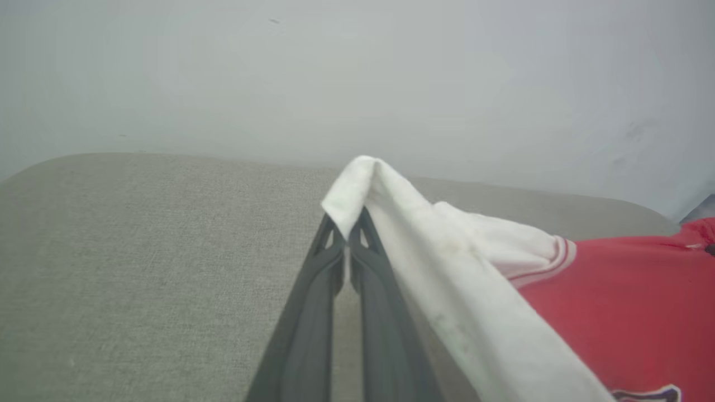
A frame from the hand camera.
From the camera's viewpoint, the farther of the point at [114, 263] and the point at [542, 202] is the point at [542, 202].
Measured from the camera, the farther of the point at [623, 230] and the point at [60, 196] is the point at [623, 230].
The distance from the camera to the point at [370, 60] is 46.7 centimeters.
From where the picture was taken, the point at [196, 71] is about 45.5 centimeters away.
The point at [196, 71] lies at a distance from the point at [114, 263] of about 35.6 centimeters.
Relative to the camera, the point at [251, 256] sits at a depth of 25.3 centimeters.
